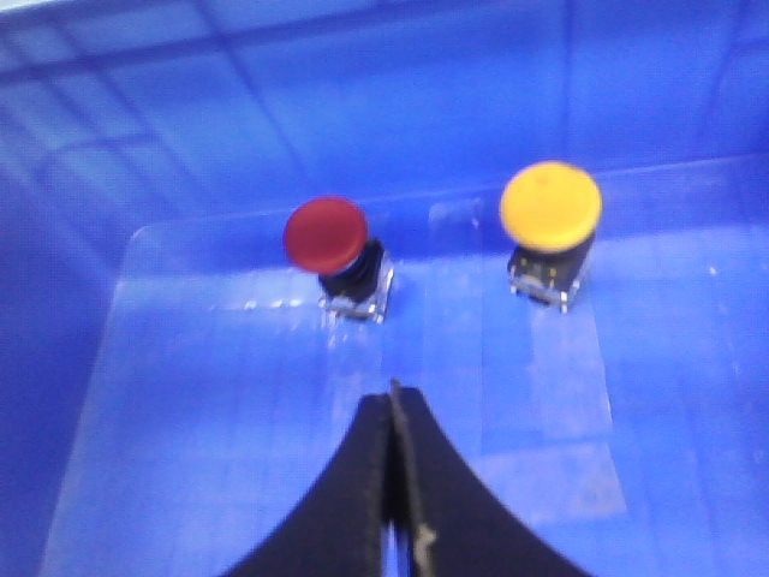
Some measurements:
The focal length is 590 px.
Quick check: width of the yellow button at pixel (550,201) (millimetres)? 38
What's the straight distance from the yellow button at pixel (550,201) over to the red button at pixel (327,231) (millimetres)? 95
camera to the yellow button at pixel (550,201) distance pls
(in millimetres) 235
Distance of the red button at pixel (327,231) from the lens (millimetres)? 260
